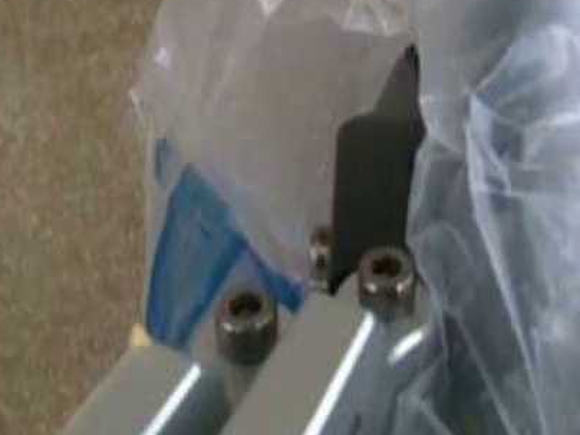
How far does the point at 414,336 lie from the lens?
9.7cm

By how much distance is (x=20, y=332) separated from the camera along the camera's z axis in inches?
17.85

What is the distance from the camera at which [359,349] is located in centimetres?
8.6

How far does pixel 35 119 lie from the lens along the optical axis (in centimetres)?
49.4

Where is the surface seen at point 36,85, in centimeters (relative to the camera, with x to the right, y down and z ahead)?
(-17.3, -7.0, 50.1)

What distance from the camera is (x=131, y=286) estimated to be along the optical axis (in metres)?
0.472

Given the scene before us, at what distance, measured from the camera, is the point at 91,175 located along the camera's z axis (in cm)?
48.9

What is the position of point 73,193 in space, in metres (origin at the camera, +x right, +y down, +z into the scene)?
(-0.141, -0.014, 0.483)

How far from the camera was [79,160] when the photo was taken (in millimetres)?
490

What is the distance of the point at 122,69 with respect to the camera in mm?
514

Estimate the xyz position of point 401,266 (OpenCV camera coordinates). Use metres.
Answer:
(0.016, 0.005, 0.101)

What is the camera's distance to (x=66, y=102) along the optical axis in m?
0.501
